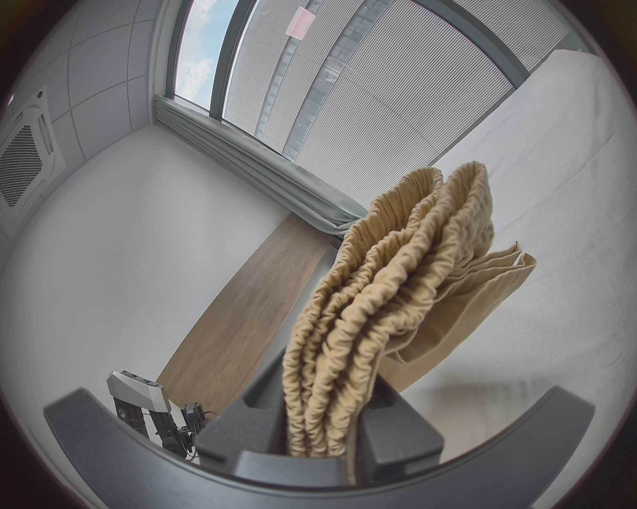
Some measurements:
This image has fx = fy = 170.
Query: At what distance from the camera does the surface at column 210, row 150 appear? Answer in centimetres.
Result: Roughly 117.3cm.
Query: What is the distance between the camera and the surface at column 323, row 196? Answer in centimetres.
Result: Roughly 116.1cm.
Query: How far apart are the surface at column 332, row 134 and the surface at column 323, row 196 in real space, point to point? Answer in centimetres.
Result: Roughly 42.0cm.
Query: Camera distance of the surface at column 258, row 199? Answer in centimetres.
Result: Roughly 128.9cm.
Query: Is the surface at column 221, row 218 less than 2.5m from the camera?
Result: Yes.
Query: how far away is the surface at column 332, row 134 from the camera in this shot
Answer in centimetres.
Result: Roughly 95.7cm.
